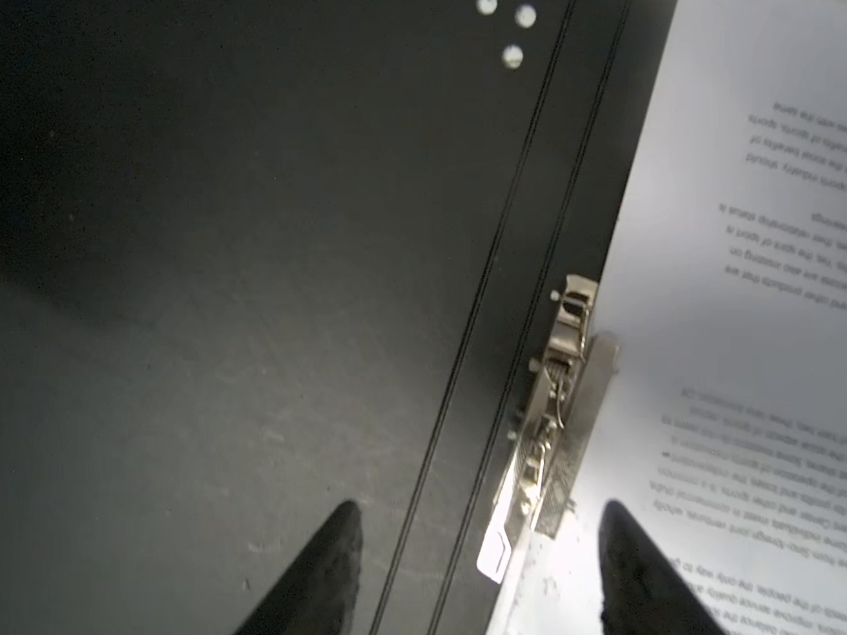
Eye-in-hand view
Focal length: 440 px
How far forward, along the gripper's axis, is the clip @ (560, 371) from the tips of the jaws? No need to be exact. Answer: 0.06 m forward.
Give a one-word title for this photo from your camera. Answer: Paperwork
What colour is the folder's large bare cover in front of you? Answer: The cover is black or very dark grey.
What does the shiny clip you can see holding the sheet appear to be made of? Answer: Silvery metal
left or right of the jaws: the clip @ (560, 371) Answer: The answer is right.
